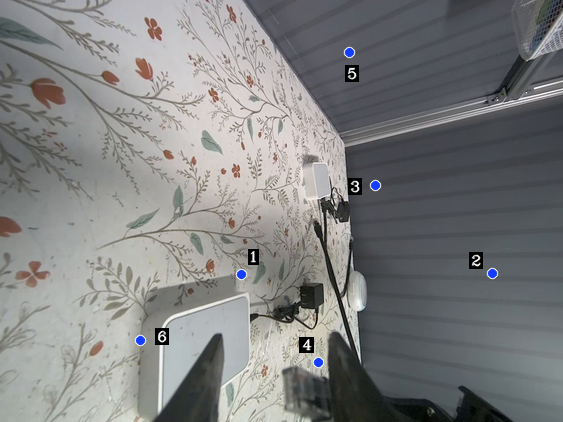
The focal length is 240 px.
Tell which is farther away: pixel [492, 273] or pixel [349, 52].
Pixel [492, 273].
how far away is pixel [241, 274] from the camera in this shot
27.6 centimetres.
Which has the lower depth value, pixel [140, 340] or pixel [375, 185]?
Pixel [140, 340].
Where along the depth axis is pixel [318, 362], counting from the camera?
45.8 centimetres.
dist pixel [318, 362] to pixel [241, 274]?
29.7 centimetres.
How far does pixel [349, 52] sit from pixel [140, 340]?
57.0 centimetres.
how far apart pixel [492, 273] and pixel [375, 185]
38.5 centimetres.
